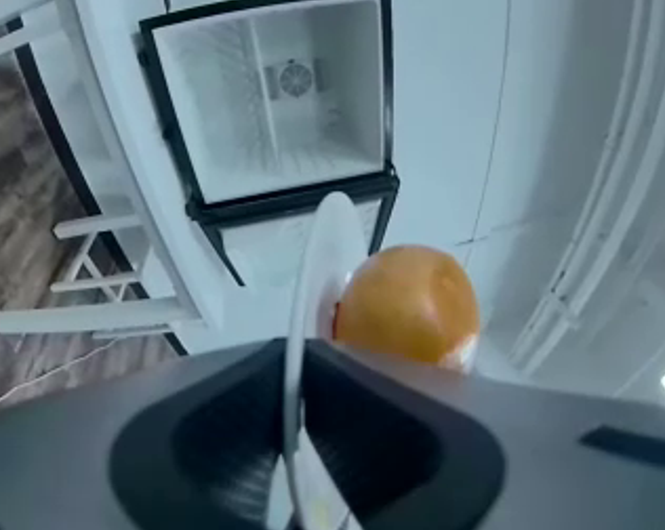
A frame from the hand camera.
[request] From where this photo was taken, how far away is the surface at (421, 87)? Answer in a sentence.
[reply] Looking through the camera, the surface at (421, 87) is about 1261 millimeters away.
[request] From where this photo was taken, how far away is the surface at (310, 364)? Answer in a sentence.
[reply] Looking through the camera, the surface at (310, 364) is about 110 millimeters away.
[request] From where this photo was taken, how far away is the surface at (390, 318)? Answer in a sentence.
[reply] Looking through the camera, the surface at (390, 318) is about 145 millimeters away.
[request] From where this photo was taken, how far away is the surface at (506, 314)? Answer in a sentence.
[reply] Looking through the camera, the surface at (506, 314) is about 2937 millimeters away.
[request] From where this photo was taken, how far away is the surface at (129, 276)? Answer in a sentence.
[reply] Looking through the camera, the surface at (129, 276) is about 1068 millimeters away.
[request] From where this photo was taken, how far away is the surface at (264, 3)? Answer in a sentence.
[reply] Looking through the camera, the surface at (264, 3) is about 405 millimeters away.
